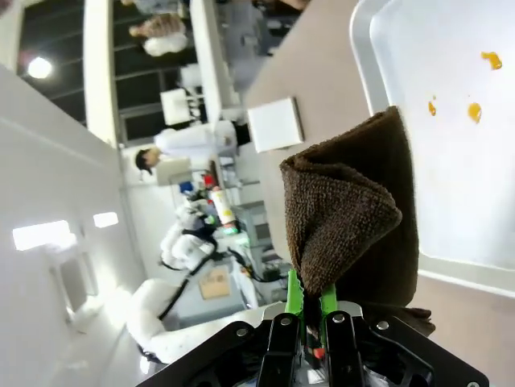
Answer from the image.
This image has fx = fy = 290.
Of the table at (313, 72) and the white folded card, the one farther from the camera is the white folded card.
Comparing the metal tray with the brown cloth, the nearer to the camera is the brown cloth.
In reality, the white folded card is 119 mm wide.
